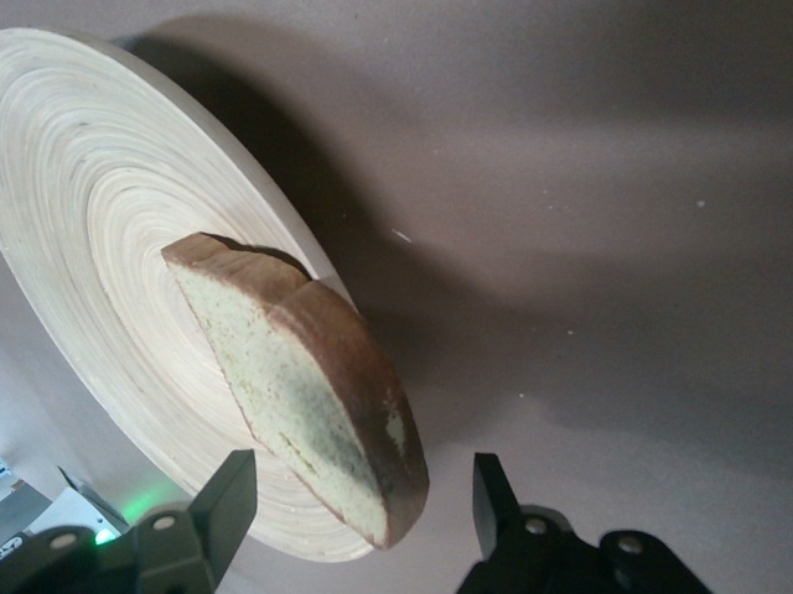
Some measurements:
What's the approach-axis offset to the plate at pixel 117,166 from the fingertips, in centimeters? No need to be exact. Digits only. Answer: 8
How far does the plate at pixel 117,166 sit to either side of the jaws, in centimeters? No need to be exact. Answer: left 13
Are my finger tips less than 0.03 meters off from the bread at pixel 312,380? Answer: No
